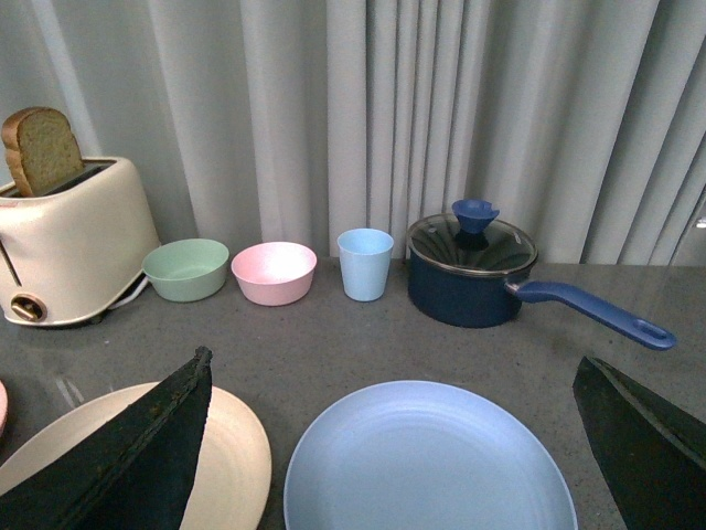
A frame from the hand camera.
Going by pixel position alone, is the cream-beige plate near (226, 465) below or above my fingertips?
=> Below
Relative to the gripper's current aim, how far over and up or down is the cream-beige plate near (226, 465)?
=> 118 mm left and 264 mm down
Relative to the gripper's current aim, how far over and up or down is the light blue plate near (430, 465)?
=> 60 mm right and 272 mm down
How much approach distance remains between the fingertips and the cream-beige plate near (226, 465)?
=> 165 mm
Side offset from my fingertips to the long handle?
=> 237 mm right
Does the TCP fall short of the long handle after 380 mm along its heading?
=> No
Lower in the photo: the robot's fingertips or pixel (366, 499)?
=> Pixel (366, 499)
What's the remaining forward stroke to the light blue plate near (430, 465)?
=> 172 mm
